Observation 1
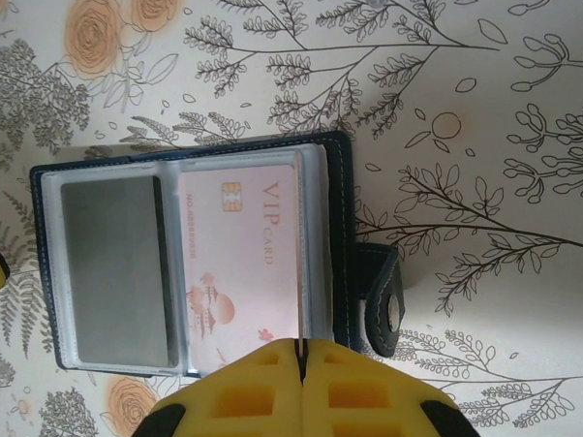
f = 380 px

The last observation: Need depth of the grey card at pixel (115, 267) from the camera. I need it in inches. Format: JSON {"answer_in": 6.8}
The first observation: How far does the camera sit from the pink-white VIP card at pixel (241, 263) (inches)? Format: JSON {"answer_in": 5.9}
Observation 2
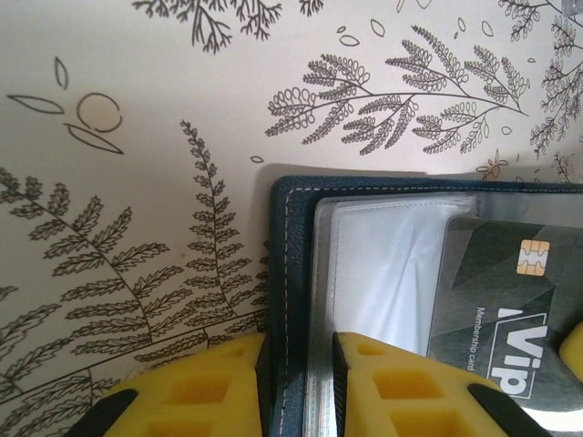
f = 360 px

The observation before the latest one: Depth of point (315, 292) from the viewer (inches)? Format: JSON {"answer_in": 5.4}
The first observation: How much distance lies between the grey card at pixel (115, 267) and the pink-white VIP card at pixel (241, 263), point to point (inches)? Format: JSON {"answer_in": 2.6}
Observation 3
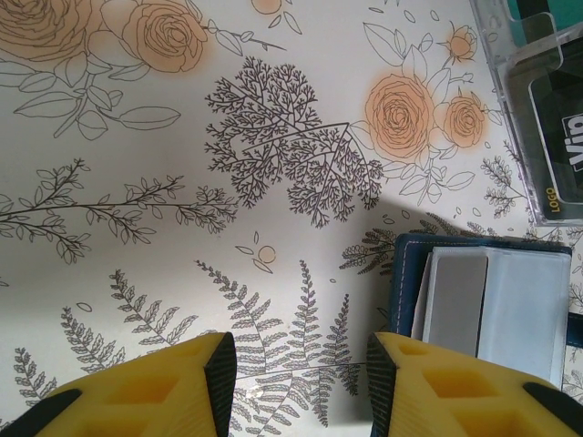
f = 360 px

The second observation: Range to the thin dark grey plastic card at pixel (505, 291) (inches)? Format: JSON {"answer_in": 4.5}
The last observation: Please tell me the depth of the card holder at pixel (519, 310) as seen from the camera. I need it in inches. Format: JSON {"answer_in": 7.4}
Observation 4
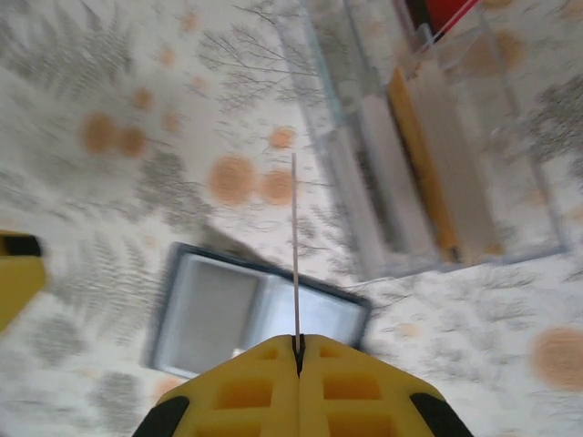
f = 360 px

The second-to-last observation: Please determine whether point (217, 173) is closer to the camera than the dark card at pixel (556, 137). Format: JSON {"answer": true}
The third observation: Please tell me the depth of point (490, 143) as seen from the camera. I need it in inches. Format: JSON {"answer_in": 7.6}
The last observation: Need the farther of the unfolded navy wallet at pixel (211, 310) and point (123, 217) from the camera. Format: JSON {"answer": "point (123, 217)"}
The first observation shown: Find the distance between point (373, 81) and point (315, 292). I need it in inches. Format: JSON {"answer_in": 3.1}
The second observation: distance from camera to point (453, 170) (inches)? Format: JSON {"answer_in": 4.8}
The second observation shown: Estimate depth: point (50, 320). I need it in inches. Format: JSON {"answer_in": 2.7}
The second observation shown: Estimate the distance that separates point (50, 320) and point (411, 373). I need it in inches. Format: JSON {"answer_in": 2.8}
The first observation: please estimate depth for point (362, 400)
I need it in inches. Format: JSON {"answer_in": 2.9}
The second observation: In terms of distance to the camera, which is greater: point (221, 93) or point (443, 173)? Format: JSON {"answer": "point (443, 173)"}
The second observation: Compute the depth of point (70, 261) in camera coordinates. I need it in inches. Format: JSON {"answer_in": 2.7}
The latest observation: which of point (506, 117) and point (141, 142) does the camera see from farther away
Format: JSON {"answer": "point (141, 142)"}
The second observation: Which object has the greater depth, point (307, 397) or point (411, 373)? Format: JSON {"answer": "point (307, 397)"}
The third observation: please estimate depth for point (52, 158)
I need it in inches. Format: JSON {"answer_in": 4.6}
